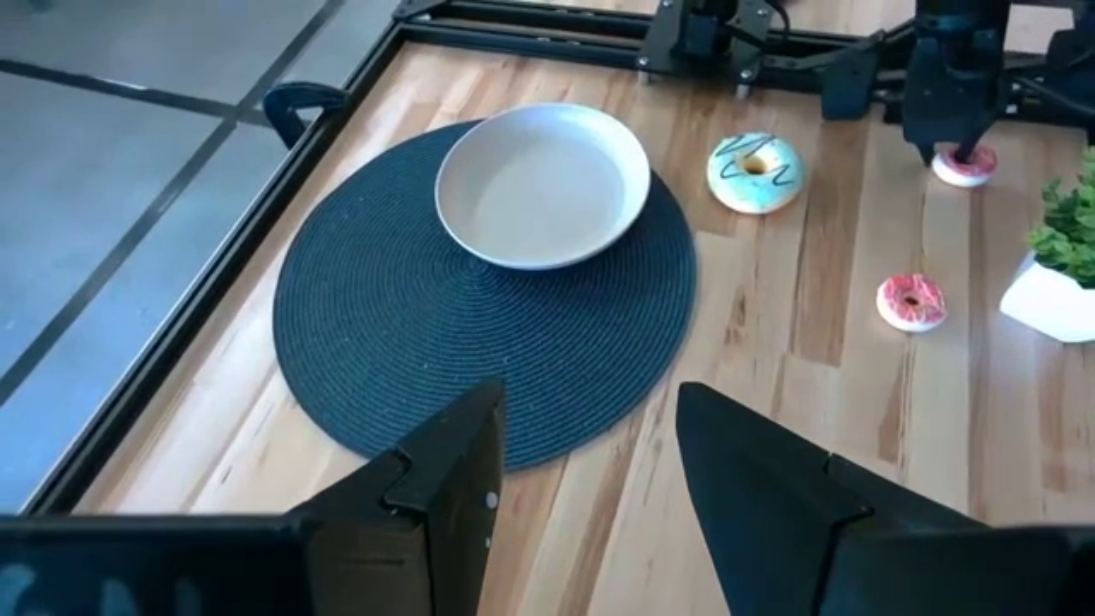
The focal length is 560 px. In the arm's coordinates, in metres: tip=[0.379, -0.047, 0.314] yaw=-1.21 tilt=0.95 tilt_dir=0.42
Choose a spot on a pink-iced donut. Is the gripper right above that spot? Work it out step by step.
Pink-iced donut: at (911, 300)
Going straight down, the gripper lands at: (606, 606)
Error right in the picture ≈ 0.253 m
Error up in the picture ≈ 0.210 m
Picture right, in the arm's axes = (cos(yaw), sin(yaw)) = (cos(-1.21), sin(-1.21)) = (0.353, -0.936)
Picture up, in the arm's axes = (-sin(yaw), cos(yaw)) = (0.936, 0.353)
Move = error right · picture right + error up · picture up = 0.253 · (0.353, -0.936) + 0.210 · (0.936, 0.353) = (0.286, -0.163) m
Target = tip + move = (0.379, -0.047) + (0.286, -0.163) = (0.665, -0.210) m
Distance to move = √(0.286² + (-0.163)²) = 0.329 m
Lined up (within 0.02 m)? 0.329 ≥ 0.02, so no
